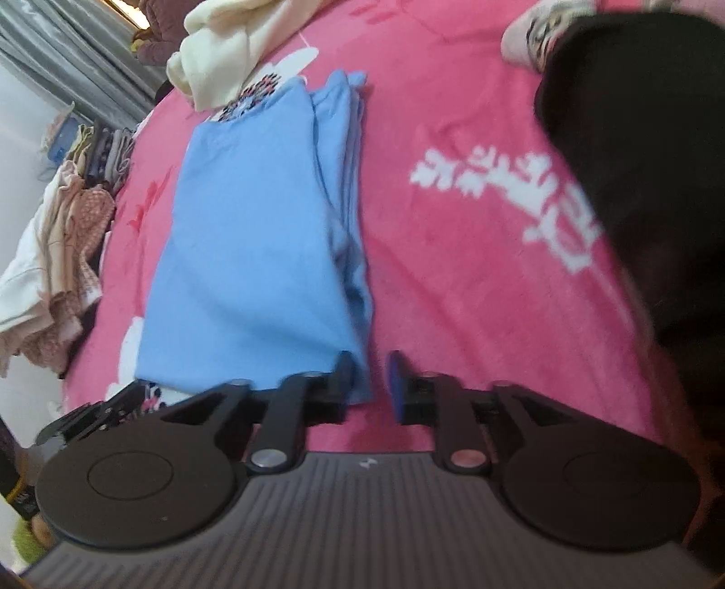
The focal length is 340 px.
In camera coordinates, the spot at (x=301, y=61) has a depth of 374 mm.
From the viewpoint of this photo, the spot at (x=545, y=336) is 140 mm away.
The camera is separated from the spot at (x=642, y=409) by 105 mm.
